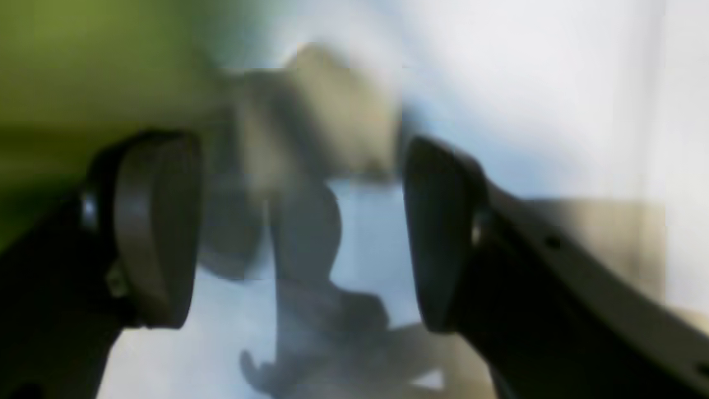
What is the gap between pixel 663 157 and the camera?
0.12m

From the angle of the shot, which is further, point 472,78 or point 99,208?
point 472,78

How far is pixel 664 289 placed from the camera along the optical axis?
12.1cm

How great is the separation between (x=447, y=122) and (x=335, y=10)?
0.05 m

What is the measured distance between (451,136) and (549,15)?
0.04 m

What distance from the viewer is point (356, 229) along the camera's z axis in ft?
0.48

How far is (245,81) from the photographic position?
149 mm

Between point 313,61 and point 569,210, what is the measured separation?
8.4 cm

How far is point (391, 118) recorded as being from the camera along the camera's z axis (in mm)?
137

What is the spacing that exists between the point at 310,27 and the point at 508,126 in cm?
6.5

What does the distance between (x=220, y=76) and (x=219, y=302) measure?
0.08 m

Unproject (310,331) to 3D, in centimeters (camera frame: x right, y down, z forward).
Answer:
(-1.6, 4.6, 15.7)

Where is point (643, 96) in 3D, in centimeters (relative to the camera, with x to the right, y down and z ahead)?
(6.8, -2.4, 11.6)

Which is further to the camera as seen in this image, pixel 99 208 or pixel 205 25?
pixel 205 25

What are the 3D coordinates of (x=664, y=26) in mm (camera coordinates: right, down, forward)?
(70, -39, 112)

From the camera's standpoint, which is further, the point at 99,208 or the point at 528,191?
the point at 528,191

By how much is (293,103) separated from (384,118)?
0.03 m

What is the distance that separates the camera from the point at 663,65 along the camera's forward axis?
0.11m

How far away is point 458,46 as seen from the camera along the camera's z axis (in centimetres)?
12.8

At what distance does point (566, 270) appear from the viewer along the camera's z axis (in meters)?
0.07

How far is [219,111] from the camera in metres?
0.15
